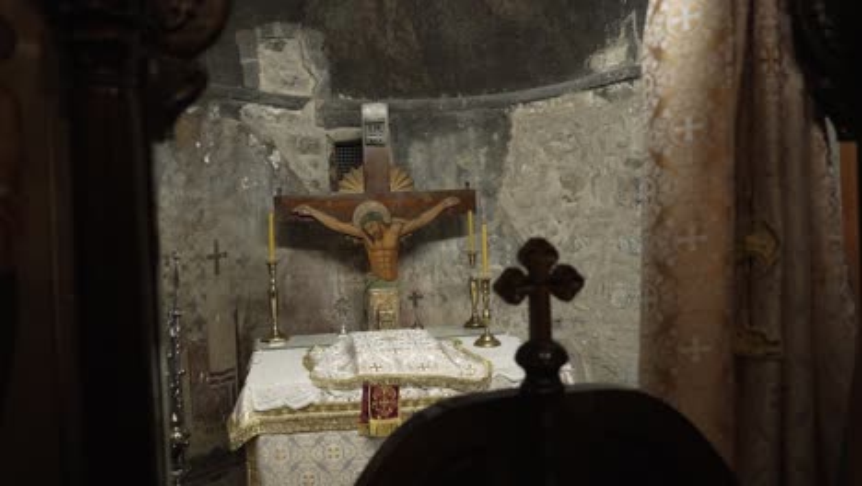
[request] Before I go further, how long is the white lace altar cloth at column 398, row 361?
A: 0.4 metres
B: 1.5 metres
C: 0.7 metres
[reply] C
